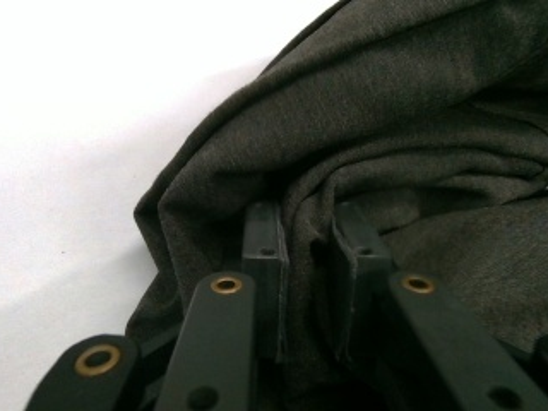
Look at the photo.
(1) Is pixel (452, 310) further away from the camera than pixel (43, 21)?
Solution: no
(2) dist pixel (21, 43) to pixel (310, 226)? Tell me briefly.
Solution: About 16.8 cm.
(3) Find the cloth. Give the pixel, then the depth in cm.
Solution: (428, 110), 10.5 cm
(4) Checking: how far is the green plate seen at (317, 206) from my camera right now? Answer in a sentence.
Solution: I can't answer that: there isn't a green plate in the photo.
